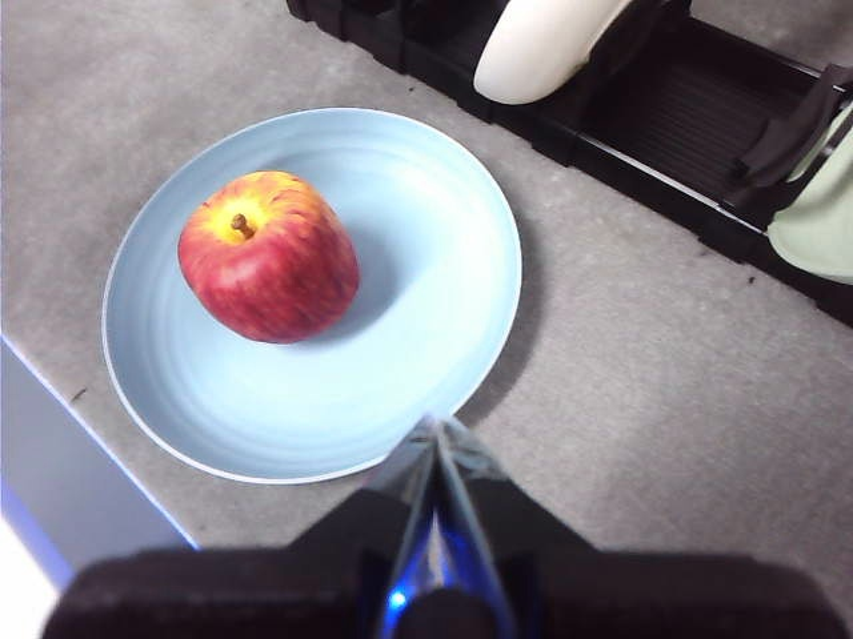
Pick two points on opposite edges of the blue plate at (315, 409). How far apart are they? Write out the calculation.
Real span ≈ 20.0 cm
Edge pixels: (131, 413), (489, 174)
Span in pixels = √((489 - 131)² + (413 - 174)²) = 430 px
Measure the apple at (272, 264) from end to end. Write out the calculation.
Real span ≈ 7.4 cm
Edge pixels: (220, 190), (319, 330)
Span in pixels = √((319 - 220)² + (330 - 190)²) = 171 px
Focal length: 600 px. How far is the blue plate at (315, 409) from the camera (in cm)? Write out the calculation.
Distance from the camera = focal length · real span / span in pixels = 600 · 20.0 / 430 = 27.9 cm
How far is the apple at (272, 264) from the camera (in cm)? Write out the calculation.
Distance from the camera = focal length · real span / span in pixels = 600 · 7.4 / 171 = 26.0 cm
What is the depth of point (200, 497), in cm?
27.0
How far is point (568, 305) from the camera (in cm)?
29.3
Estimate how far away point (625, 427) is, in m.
0.264
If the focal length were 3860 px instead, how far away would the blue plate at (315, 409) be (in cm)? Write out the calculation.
Distance from the camera = focal length · real span / span in pixels = 3860 · 20.0 / 430 = 179.5 cm
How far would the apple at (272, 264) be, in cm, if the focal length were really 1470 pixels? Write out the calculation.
Distance from the camera = focal length · real span / span in pixels = 1470 · 7.4 / 171 = 63.6 cm
